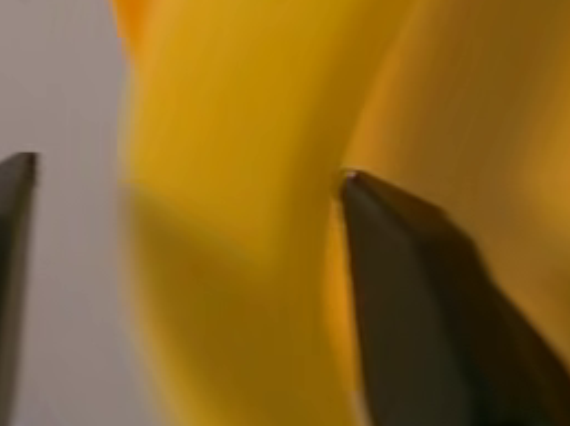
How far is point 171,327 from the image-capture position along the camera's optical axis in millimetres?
133

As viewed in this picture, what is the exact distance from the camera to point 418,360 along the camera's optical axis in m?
0.104

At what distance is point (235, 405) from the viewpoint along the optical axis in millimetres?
136

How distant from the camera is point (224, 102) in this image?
0.119m

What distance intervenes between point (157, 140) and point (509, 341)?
5.4 cm

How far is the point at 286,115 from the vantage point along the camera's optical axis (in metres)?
0.120

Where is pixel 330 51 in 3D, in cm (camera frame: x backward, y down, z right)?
(-11.7, -2.1, 0.6)

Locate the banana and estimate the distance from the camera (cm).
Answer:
(294, 98), 11.9 cm

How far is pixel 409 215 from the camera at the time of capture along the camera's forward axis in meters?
0.118

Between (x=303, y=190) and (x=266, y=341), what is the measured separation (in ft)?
0.078

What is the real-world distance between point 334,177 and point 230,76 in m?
0.023

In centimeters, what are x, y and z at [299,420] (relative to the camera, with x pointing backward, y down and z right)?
(-13.8, 3.1, 0.2)

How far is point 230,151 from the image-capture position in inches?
4.79

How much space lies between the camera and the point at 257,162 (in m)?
0.122
